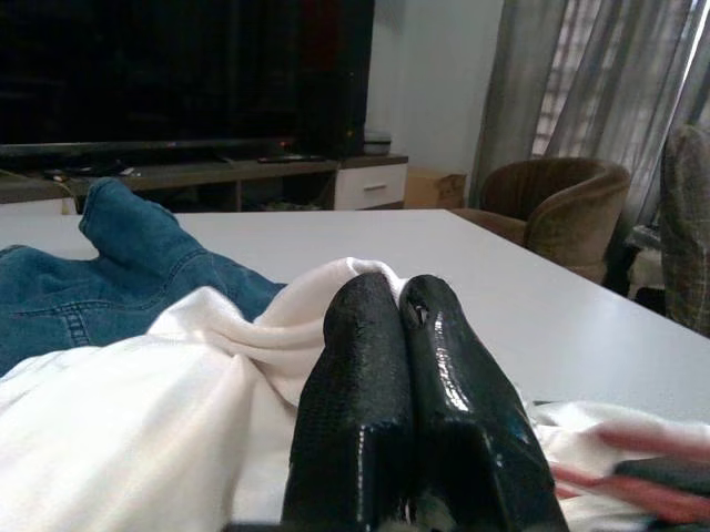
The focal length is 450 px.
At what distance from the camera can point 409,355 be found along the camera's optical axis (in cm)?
7.1

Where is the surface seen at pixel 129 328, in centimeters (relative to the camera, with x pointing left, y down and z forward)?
(15.9, 4.2, 31.0)

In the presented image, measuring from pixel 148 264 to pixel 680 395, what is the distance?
1.372 feet

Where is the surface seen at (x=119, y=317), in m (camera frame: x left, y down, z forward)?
(0.171, 0.036, 0.320)

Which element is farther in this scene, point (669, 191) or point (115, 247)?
point (669, 191)

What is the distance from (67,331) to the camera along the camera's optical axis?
0.937 ft

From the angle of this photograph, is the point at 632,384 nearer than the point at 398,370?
No

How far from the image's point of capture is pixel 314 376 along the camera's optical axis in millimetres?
70

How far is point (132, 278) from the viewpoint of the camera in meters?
0.376

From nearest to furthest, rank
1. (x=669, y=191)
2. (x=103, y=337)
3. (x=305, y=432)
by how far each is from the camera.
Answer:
(x=305, y=432) < (x=103, y=337) < (x=669, y=191)

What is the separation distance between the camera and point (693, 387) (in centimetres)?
32.2

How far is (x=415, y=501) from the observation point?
63mm

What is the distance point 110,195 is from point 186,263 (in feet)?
0.340

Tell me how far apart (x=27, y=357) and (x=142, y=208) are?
6.90 inches

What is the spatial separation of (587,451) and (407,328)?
0.437ft

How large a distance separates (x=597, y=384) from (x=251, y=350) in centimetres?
27.3

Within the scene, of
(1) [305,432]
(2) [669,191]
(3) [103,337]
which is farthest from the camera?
(2) [669,191]

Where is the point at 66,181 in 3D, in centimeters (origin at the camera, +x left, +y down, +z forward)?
(77.5, -23.2, 117.8)

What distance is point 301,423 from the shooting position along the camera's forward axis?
63 mm

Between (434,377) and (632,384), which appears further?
(632,384)

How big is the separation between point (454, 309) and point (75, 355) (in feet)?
0.455

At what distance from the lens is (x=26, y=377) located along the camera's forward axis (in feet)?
0.485

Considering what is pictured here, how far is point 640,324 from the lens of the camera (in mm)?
417
